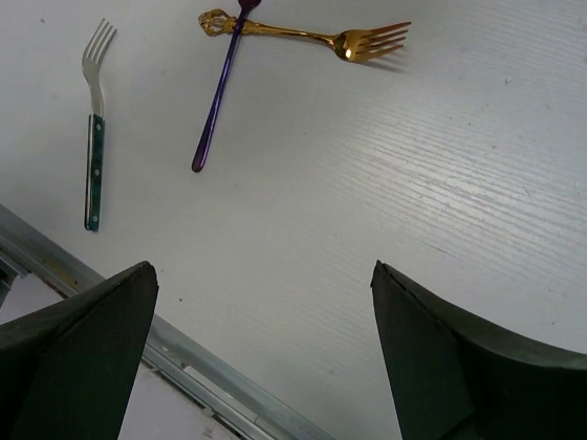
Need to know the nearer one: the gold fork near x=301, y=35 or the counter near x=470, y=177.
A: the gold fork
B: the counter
B
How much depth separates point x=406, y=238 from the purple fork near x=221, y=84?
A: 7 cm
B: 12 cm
A
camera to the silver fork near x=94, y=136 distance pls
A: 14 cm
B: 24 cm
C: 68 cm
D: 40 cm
D
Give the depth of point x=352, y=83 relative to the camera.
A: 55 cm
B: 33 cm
B
